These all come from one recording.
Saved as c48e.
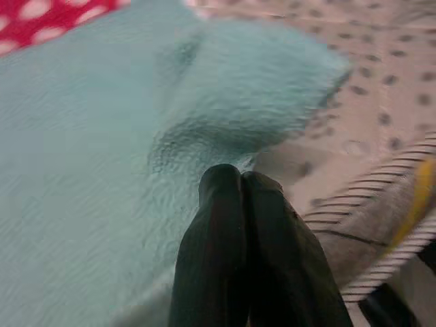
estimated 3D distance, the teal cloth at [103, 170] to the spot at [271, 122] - 2.6 in.
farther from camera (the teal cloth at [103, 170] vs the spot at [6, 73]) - The spot at [6, 73].
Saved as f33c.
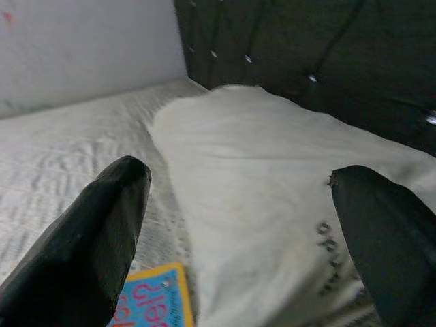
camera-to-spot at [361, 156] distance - 13.5 in.
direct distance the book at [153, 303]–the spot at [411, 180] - 14.2 in.
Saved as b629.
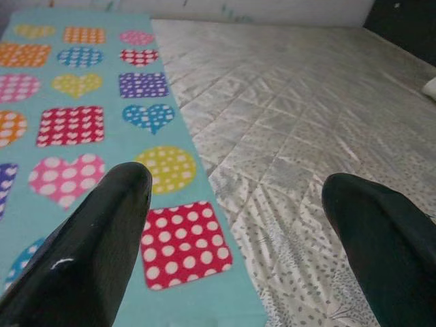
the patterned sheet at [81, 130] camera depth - 23.6 in.
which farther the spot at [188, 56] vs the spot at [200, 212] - The spot at [188, 56].
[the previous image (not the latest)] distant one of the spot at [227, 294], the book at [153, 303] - The book at [153, 303].
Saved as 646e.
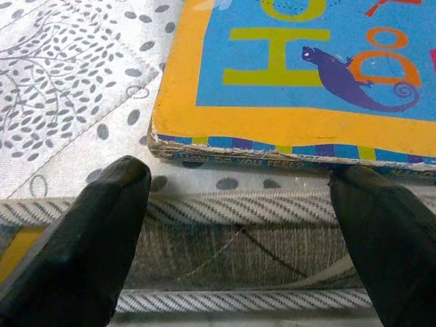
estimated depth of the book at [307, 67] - 4.4 in.
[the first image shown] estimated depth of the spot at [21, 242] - 3.8 in.
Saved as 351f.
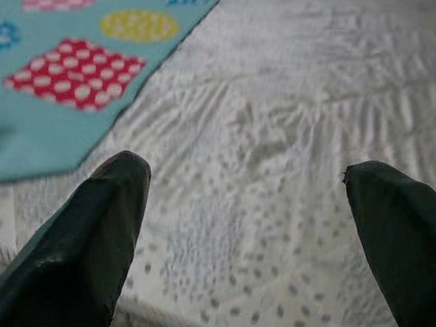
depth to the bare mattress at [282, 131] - 15.3 in.
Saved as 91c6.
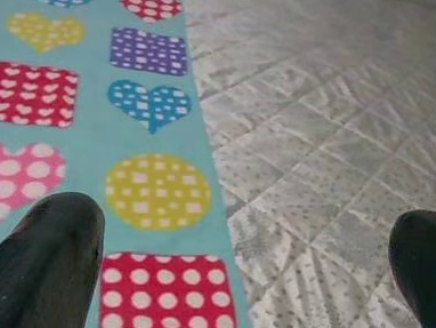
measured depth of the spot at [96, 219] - 3.8 in.
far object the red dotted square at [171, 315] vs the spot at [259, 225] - The spot at [259, 225].
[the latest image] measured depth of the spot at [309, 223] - 23.3 in.
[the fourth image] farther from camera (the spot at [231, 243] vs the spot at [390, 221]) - The spot at [231, 243].
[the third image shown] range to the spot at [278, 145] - 26.2 in.
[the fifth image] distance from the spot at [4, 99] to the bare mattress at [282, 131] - 13.1 in.
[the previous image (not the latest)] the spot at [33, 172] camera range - 11.4 in.
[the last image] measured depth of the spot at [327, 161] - 27.7 in.
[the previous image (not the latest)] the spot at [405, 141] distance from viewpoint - 16.1 in.
